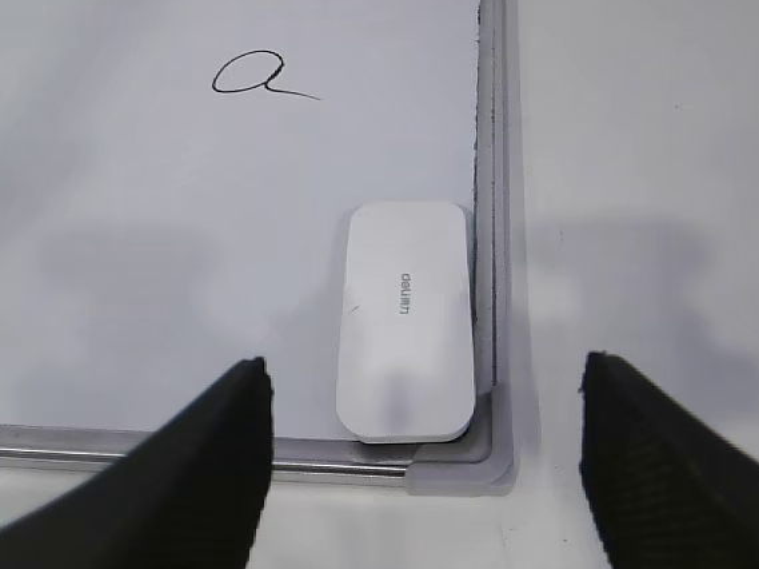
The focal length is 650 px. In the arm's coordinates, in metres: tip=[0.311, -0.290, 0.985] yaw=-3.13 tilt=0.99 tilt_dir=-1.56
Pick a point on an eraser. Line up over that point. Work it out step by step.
Eraser: pixel (404, 319)
Going straight down, the gripper lands at: (417, 561)
Error right in the picture ~ -0.006 m
Error up in the picture ~ 0.108 m
Picture right, in the arm's axes = (cos(yaw), sin(yaw)) = (cos(-3.13), sin(-3.13)) = (-1.000, -0.012)
Picture up, in the arm's axes = (-sin(yaw), cos(yaw)) = (0.012, -1.000)
Move = error right * picture right + error up * picture up = -0.006 * (-1.000, -0.012) + 0.108 * (0.012, -1.000) = (0.007, -0.108) m
Goal = tip + move = (0.311, -0.290) + (0.007, -0.108) = (0.318, -0.398) m
Length of the move = sqrt(0.007**2 + (-0.108)**2) = 0.108 m
Lined up before moving (within 0.02 m)? 0.108 >= 0.02, so no
